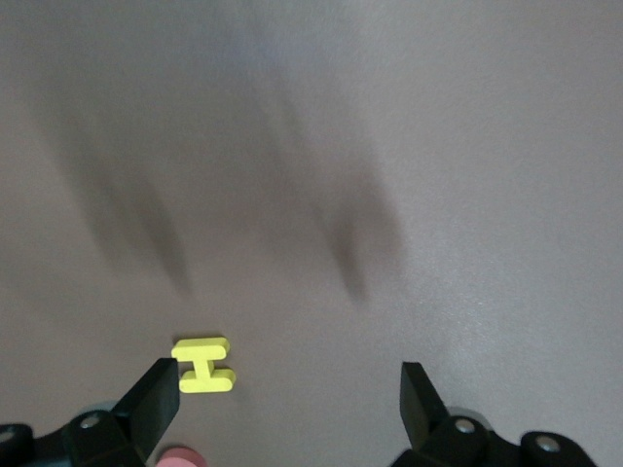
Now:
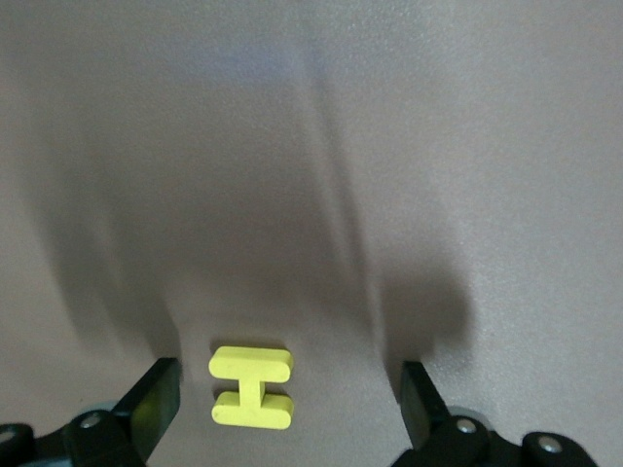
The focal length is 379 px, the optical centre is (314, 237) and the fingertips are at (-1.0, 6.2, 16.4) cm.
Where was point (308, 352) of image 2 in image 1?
[238, 337]
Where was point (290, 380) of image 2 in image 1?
[228, 357]
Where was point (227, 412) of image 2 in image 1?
[189, 384]
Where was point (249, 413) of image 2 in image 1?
[203, 382]
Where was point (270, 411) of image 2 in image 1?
[217, 379]
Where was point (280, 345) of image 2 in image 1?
[219, 335]
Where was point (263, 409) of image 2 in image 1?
[212, 378]
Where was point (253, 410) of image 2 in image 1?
[205, 380]
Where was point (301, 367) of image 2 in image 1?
[236, 347]
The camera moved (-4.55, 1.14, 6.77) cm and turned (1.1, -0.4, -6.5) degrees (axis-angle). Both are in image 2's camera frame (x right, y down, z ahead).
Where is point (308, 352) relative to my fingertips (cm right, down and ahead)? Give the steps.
Match in image 1: (238, 337)
Lens distortion: small
Corrected for the turn = (238, 337) rotated by (-1.1, 0.4, 6.5) degrees = (229, 336)
Parallax in x = 229 - 308 = -79 px
Pixels from centre = 229 - 314 = -85 px
Depth = (focal length * move right - pixels from centre * move ahead) / parallax = (379 * (-4.55) - (-85) * 6.77) / (-79) = (-1724.45 - (-575.45)) / (-79) = -1149 / (-79) = 14.5 cm
Right of the camera = (x - centre x) * depth / focal length = (308 - 314) * 14.5 / 379 = -0.2 cm
Down from the camera = (y - centre y) * depth / focal length = (352 - 237) * 14.5 / 379 = 4.4 cm
From the fingertips = (right, down, depth) - fingertips = (-0.2, 4.4, 14.5) - (-1.0, 6.2, 16.4) = (0.8, -1.8, -1.9) cm
Is that point where the fingertips would close? no
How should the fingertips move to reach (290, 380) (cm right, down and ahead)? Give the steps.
Match in image 1: (228, 357)
Lens distortion: small
Corrected for the turn = (228, 357) rotated by (-1.1, 0.4, 6.5) degrees = (217, 354)
Parallax in x = 217 - 290 = -73 px
Pixels from centre = 217 - 314 = -97 px
Depth = (focal length * move right - pixels from centre * move ahead) / parallax = (379 * (-4.55) - (-97) * 6.77) / (-73) = (-1724.45 - (-656.69)) / (-73) = -1067.76 / (-73) = 14.6 cm
Right of the camera = (x - centre x) * depth / focal length = (290 - 314) * 14.6 / 379 = -0.9 cm
Down from the camera = (y - centre y) * depth / focal length = (380 - 237) * 14.6 / 379 = 5.5 cm
From the fingertips = (right, down, depth) - fingertips = (-0.9, 5.5, 14.6) - (-1.0, 6.2, 16.4) = (0.1, -0.7, -1.8) cm
Is that point where the fingertips would close? yes
